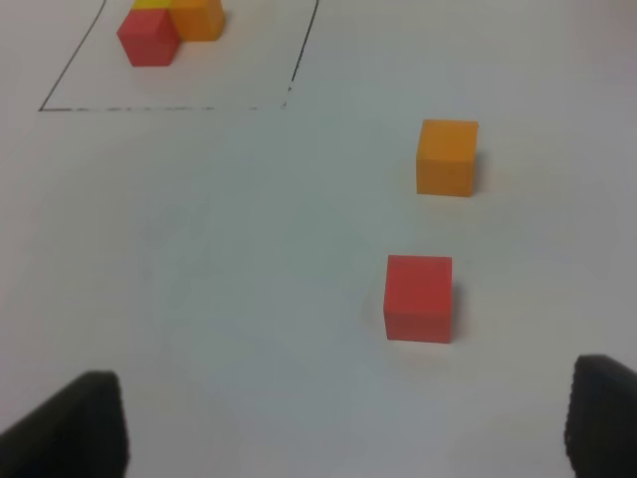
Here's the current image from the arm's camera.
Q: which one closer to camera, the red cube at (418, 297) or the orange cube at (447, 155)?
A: The red cube.
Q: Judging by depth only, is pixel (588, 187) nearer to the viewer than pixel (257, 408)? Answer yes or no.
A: No.
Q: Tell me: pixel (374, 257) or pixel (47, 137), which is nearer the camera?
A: Pixel (374, 257).
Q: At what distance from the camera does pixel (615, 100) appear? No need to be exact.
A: 50 cm.
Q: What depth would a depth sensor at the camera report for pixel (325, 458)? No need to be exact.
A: 35 cm.
